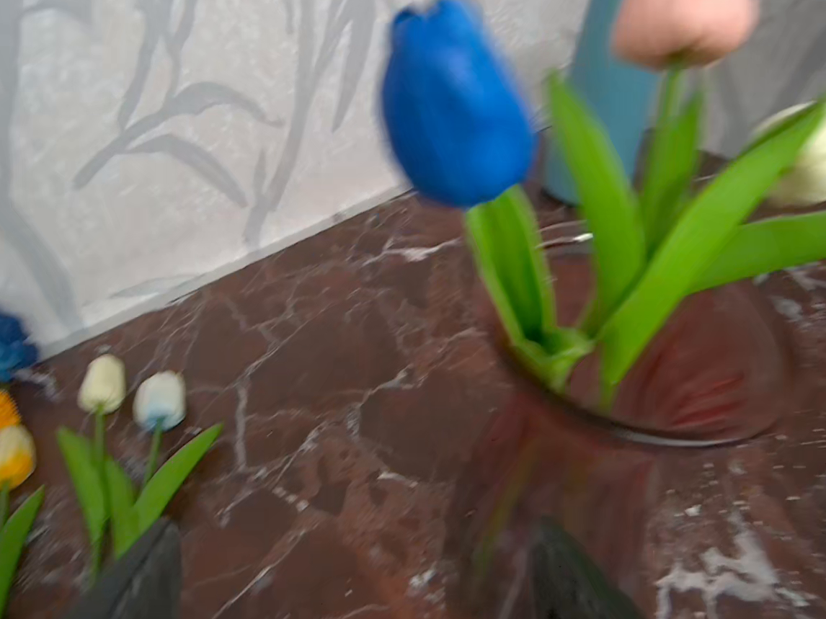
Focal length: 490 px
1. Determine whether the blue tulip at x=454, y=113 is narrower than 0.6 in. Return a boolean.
False
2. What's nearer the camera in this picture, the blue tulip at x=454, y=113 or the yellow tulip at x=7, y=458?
The blue tulip.
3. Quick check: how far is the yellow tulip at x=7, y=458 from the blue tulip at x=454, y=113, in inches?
~16.3 in.
